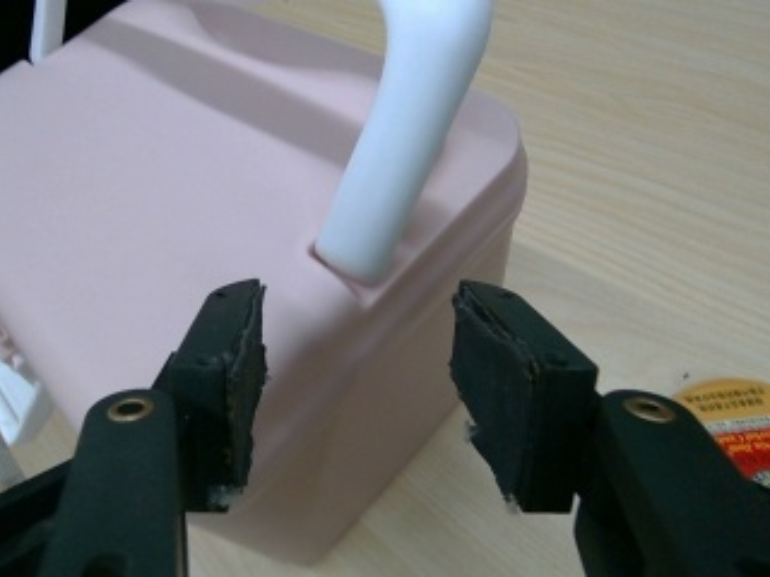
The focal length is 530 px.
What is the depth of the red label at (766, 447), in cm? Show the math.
Real size ~ 1.5 cm
Endpoints: (764, 428), (769, 469)
Size in the image = sqrt((769 - 764)**2 + (469 - 428)**2) = 41 px
Depth = focal length * real size / size in the image = 530 * 1.5 / 41 = 19.4 cm
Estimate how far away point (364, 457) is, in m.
0.196
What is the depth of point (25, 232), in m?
0.167
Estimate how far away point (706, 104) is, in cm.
33.7
